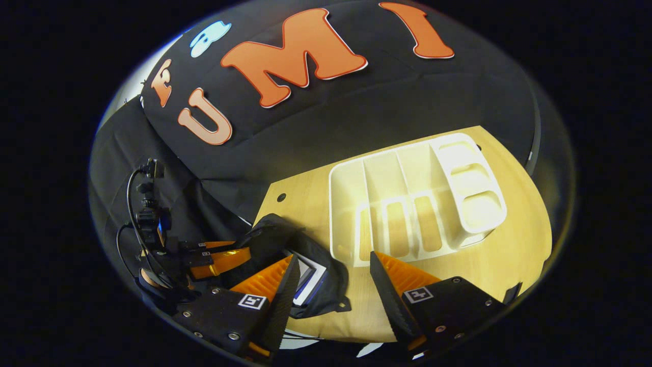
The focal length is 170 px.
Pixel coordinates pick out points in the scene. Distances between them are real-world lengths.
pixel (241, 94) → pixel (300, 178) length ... 48.7 centimeters
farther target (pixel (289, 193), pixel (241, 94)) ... pixel (289, 193)
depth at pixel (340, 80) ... 36.5 centimeters
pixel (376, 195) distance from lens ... 42.5 centimeters
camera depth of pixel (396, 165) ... 34.0 centimeters
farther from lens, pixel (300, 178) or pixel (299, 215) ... pixel (300, 178)
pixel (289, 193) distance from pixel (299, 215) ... 16.7 centimeters
